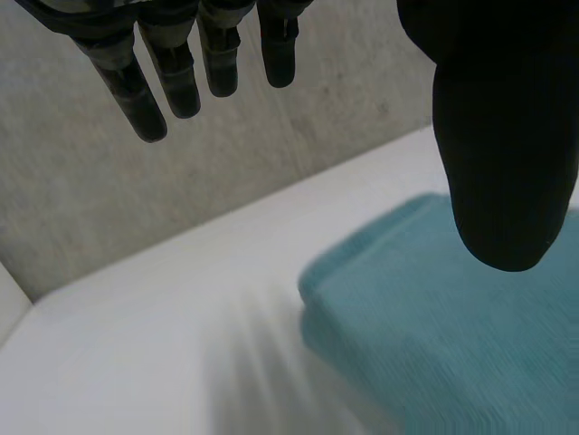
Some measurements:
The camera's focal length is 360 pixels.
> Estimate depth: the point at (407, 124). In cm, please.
Estimated at 78.2 cm.
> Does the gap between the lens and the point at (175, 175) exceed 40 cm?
Yes
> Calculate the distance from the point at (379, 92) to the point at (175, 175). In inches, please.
Looks like 17.6 in.
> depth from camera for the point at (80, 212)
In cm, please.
63.8 cm, roughly.
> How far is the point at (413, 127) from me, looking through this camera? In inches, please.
It's 31.1 in away.
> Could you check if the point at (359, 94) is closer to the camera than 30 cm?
No
